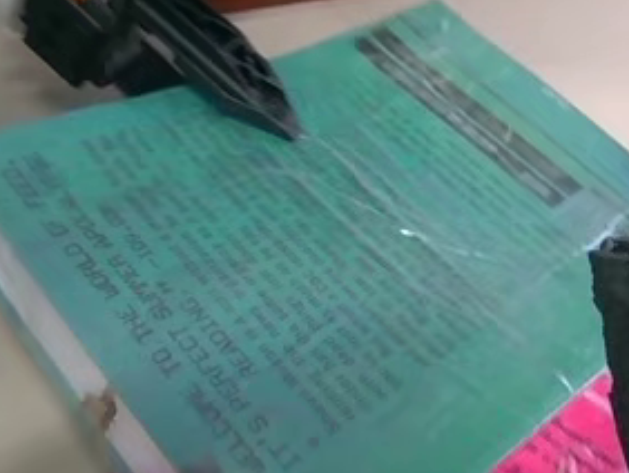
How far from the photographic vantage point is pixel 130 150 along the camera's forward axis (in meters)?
0.283

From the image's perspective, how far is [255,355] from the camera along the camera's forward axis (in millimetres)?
246

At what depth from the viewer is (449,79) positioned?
1.230ft

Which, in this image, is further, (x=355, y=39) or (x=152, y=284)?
(x=355, y=39)

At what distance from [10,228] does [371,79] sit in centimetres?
16.9

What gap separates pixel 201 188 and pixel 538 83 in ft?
0.589

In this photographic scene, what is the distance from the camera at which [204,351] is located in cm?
24.0

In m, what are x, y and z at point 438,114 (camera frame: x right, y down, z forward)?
(0.048, -0.048, 0.356)

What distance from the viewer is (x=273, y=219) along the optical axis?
285 mm

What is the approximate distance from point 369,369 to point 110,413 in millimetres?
74

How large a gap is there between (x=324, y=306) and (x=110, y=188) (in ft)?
0.247

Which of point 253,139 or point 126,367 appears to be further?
point 253,139

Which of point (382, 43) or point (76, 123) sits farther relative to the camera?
point (382, 43)

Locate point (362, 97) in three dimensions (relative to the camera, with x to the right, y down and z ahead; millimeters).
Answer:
(18, -55, 348)

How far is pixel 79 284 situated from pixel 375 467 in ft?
0.306

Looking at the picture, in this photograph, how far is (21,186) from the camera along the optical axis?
0.257 m

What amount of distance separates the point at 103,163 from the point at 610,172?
20.5cm

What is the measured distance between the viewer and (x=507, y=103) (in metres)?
0.375

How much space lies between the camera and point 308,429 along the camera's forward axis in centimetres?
23.4

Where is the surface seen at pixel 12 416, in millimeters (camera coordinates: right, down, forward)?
(-91, 54, 258)

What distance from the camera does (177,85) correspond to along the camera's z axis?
12.34 inches
